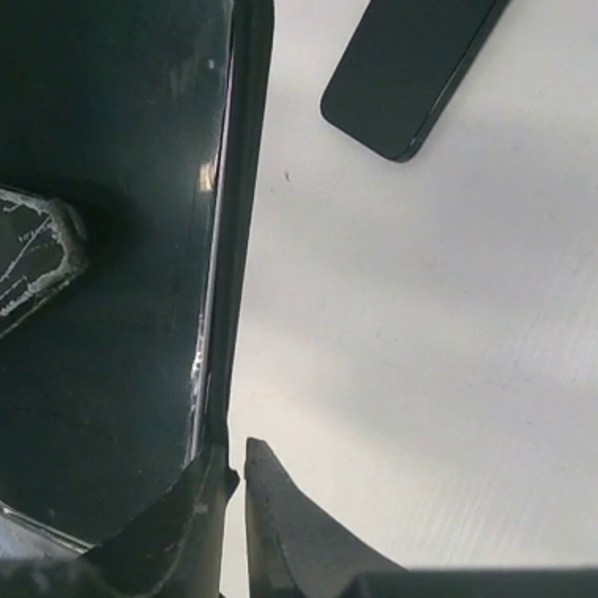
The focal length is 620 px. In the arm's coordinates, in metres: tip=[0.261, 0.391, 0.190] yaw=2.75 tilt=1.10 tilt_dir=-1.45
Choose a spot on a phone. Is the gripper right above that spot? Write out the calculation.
Phone: pixel (415, 41)
Where the gripper would land: (513, 419)
Error right in the image ≈ -0.041 m
Error up in the image ≈ 0.186 m
Image right, in the arm's axes = (cos(yaw), sin(yaw)) = (cos(2.75), sin(2.75)) = (-0.924, 0.382)
Image up, in the arm's axes = (-sin(yaw), cos(yaw)) = (-0.382, -0.924)
Move = error right × image right + error up × image up = -0.041 × (-0.924, 0.382) + 0.186 × (-0.382, -0.924) = (-0.033, -0.188) m
Target = tip + move = (0.261, 0.391) + (-0.033, -0.188) = (0.228, 0.203) m
Distance to move = √((-0.033)² + (-0.188)²) = 0.191 m
Lined up (within 0.02 m)? 0.191 ≥ 0.02, so no
